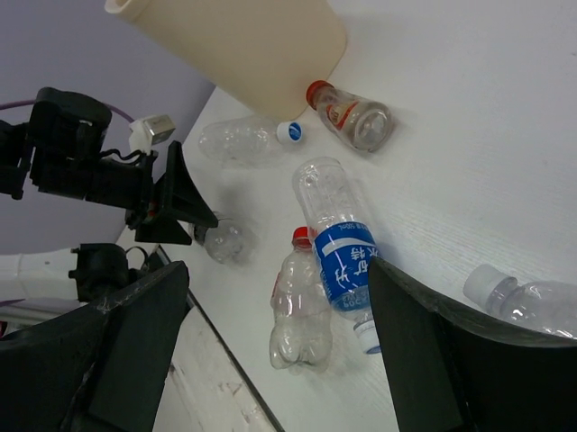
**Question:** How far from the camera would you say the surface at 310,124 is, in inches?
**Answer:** 20.4 in

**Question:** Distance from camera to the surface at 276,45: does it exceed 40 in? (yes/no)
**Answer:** no

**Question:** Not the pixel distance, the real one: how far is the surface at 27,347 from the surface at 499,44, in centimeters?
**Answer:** 44.7 cm

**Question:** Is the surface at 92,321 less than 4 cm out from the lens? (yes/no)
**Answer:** no

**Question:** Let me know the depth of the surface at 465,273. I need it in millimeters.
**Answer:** 307 mm

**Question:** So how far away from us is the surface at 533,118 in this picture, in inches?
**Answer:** 12.4 in

